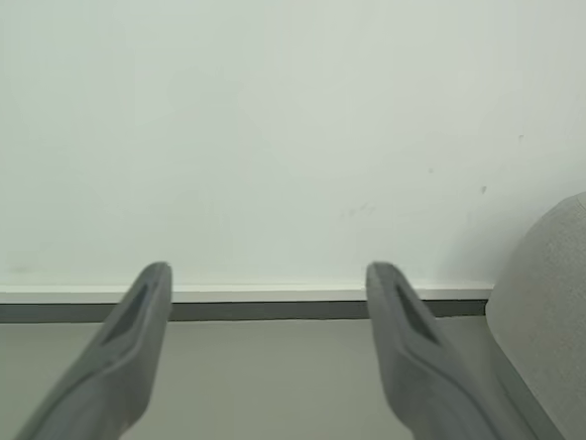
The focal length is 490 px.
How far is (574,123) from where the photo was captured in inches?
29.12

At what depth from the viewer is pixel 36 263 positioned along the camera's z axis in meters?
0.68

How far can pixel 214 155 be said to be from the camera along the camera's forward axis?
655 millimetres

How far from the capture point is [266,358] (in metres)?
0.74

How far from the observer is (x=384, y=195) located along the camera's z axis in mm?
736

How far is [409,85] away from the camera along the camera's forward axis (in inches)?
26.05

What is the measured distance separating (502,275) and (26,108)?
66.2 cm

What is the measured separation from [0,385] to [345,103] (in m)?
0.60

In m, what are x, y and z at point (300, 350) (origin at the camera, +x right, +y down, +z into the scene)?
(0.014, 0.209, 0.766)

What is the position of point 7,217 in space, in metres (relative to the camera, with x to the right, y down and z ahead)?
(-0.383, -0.005, 0.635)

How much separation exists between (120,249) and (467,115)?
0.53 metres

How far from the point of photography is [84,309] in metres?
0.72

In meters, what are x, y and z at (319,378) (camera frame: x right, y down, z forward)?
(0.042, 0.241, 0.724)

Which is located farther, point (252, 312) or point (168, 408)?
point (252, 312)

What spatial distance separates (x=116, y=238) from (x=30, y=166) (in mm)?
147

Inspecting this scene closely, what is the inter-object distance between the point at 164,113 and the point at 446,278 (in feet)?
1.75

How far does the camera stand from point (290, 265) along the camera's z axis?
76.5 cm

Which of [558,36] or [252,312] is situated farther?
[252,312]

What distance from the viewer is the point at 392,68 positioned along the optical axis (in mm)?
646

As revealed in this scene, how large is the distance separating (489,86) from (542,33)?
0.288 feet
